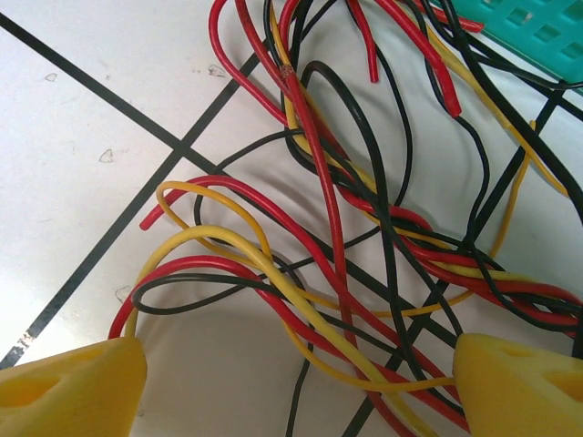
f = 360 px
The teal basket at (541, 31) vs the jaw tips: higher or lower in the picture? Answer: Higher.
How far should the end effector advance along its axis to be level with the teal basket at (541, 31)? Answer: Around 71 millimetres.
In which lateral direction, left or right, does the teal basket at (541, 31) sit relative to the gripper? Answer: Right.
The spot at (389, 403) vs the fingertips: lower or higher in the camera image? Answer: Lower.
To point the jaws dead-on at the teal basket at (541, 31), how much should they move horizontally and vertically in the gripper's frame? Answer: Right 84 millimetres, up 76 millimetres.
